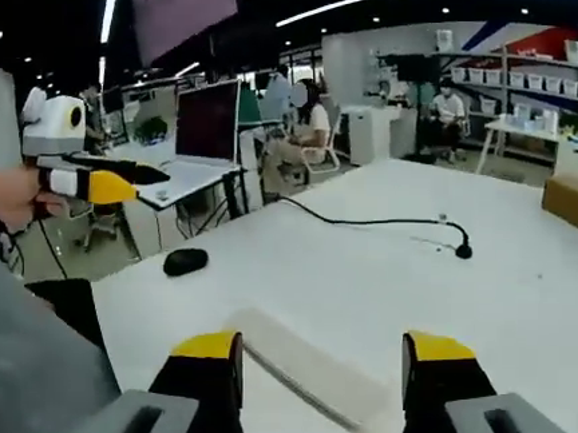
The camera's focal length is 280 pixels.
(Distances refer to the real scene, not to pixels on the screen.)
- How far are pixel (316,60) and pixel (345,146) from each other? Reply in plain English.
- Straight line: 9.6ft.
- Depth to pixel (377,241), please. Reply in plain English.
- Pixel (377,241) sits about 1.9ft away.
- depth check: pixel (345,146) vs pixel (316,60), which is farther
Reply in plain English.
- I think pixel (316,60).
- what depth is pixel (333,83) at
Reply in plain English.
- About 18.5ft.
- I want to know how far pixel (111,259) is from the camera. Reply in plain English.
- Roughly 7.1ft from the viewpoint.
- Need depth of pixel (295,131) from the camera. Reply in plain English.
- Maybe 9.1ft.
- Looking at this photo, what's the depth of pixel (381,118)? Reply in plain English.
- It's roughly 12.1ft from the lens.
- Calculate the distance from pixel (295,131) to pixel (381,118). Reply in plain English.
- Looks like 5.3ft.
